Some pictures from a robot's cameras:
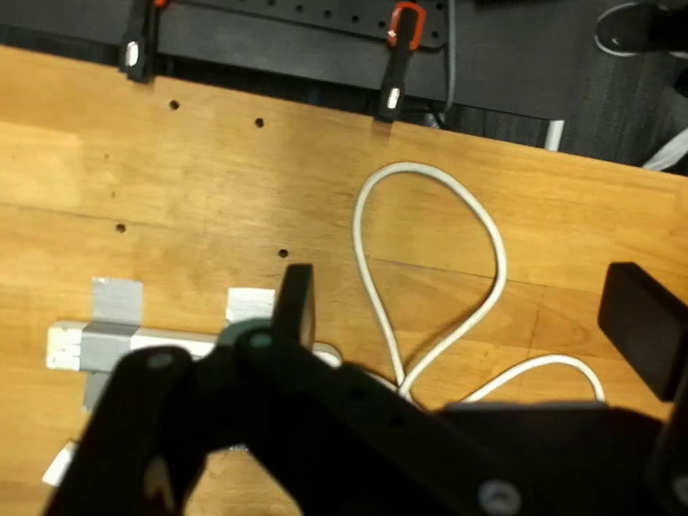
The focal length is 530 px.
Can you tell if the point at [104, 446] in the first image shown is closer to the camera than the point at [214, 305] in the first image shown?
yes
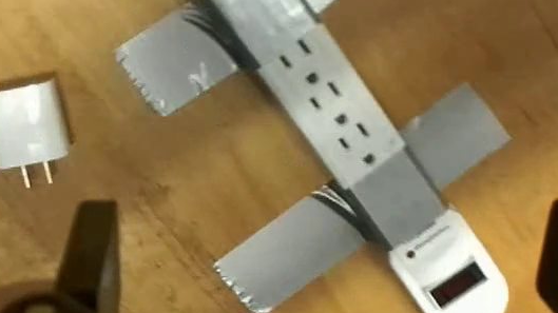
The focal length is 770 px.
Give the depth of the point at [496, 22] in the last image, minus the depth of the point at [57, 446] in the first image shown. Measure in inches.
-4.8 inches
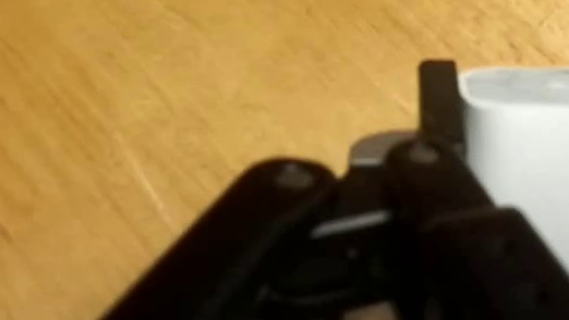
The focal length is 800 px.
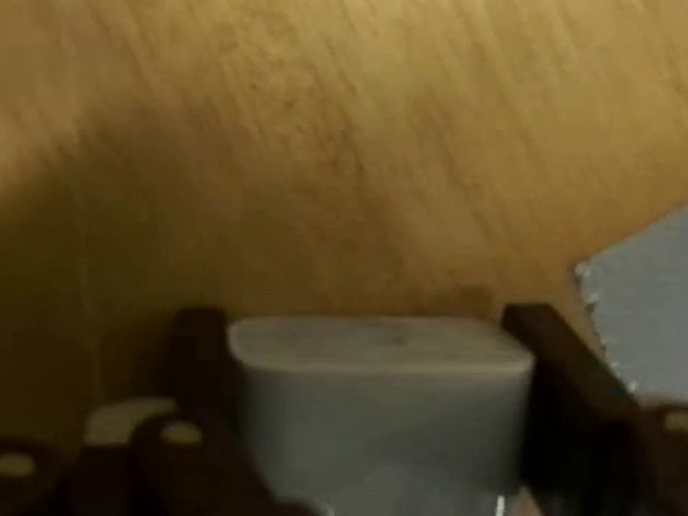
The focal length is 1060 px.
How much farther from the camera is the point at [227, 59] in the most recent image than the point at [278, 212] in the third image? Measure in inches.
1.8 inches
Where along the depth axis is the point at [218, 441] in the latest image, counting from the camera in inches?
4.8 inches
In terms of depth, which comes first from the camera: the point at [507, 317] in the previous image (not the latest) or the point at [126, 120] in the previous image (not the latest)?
the point at [507, 317] in the previous image (not the latest)
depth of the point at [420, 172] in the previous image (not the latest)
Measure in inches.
4.7 inches
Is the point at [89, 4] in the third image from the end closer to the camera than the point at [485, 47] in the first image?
yes
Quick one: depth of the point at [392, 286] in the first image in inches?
22.2 inches
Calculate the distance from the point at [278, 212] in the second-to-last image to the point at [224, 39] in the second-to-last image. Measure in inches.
5.7 inches
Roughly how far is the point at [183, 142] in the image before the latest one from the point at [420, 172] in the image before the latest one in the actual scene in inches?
5.1 inches
